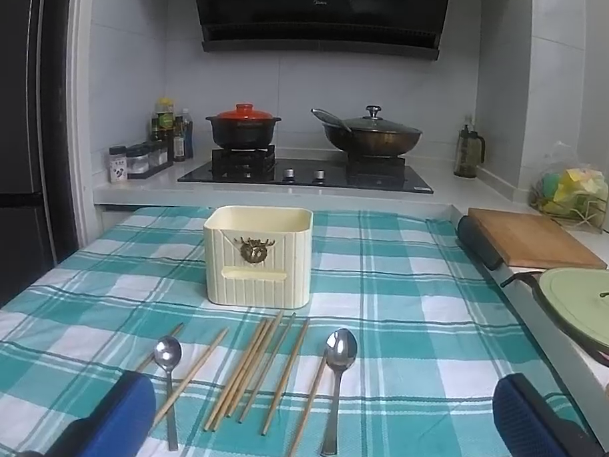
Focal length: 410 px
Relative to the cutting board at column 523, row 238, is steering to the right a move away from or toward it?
Toward.
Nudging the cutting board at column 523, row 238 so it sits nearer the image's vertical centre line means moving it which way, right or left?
Left.
